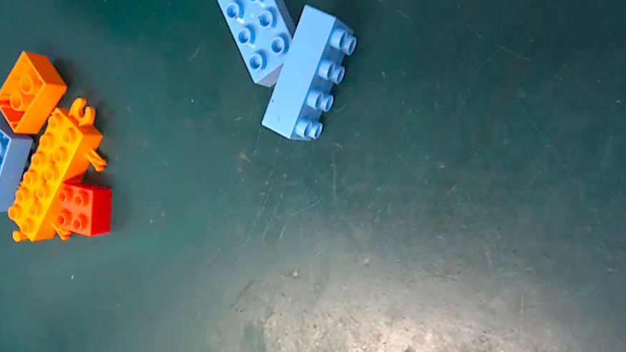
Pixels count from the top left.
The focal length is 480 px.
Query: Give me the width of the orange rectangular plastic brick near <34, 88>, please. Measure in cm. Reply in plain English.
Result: The orange rectangular plastic brick near <34, 88>: about 4 cm.
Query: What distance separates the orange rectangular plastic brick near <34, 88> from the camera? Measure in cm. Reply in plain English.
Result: That's 35 cm.
